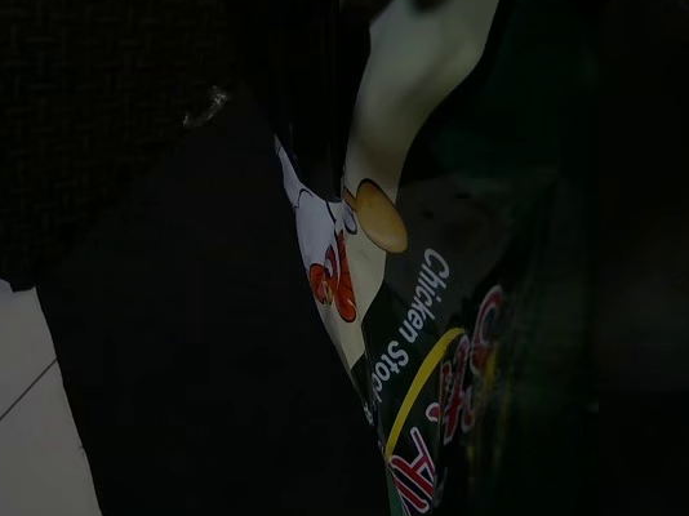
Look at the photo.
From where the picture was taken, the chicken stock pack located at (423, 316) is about 77mm away.
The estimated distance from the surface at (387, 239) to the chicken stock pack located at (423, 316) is 13mm.
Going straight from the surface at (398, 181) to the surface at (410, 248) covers 10mm.
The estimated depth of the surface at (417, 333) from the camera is 82mm.
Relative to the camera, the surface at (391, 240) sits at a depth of 71mm.
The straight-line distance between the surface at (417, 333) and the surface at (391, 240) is 19mm.
